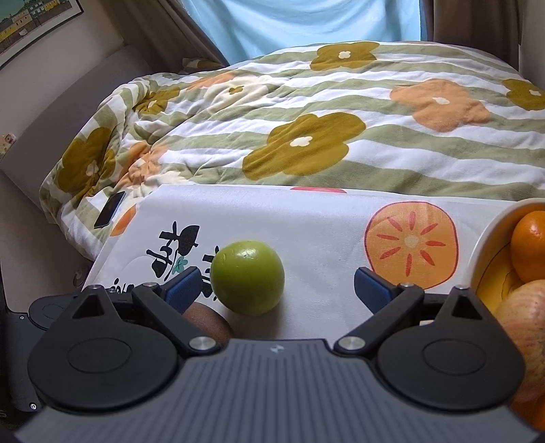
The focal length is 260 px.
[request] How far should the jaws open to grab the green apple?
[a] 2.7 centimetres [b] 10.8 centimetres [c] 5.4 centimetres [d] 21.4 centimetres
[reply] c
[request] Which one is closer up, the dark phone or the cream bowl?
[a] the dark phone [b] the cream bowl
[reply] b
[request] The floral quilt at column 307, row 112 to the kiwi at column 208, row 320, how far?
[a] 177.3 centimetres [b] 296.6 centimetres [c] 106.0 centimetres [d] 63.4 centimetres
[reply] d
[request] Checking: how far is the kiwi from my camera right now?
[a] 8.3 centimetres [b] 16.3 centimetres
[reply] b
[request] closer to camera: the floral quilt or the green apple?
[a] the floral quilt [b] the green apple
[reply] b
